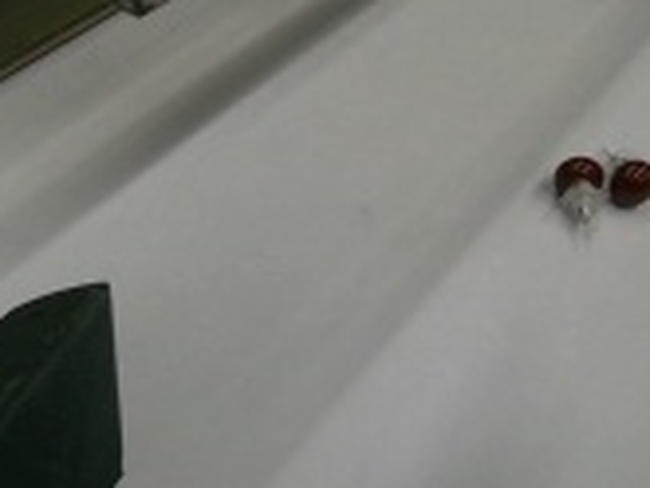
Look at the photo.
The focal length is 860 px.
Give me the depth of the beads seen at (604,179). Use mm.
204 mm.
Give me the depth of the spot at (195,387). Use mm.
164 mm.
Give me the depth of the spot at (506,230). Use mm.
199 mm.
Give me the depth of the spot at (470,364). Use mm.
174 mm.
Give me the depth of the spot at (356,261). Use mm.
189 mm.
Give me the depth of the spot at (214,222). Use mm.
192 mm.
